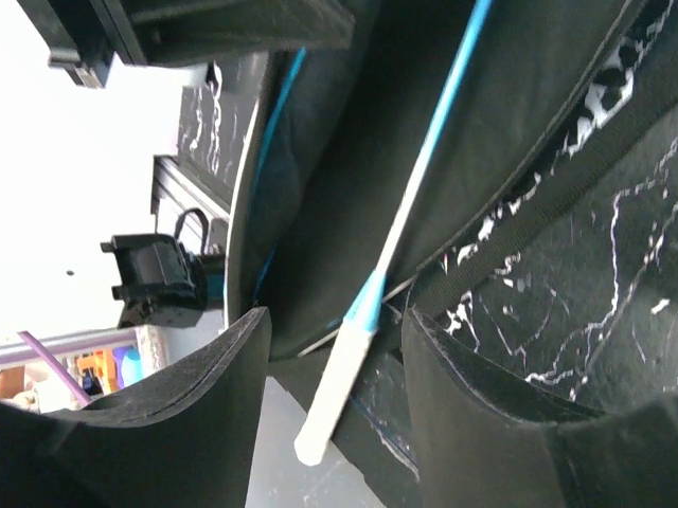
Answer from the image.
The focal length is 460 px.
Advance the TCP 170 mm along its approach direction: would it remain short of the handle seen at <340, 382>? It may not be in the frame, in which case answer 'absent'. Nope
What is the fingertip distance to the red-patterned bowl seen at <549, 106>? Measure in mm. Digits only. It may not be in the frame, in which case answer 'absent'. absent
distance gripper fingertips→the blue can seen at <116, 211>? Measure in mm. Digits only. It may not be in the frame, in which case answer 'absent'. absent
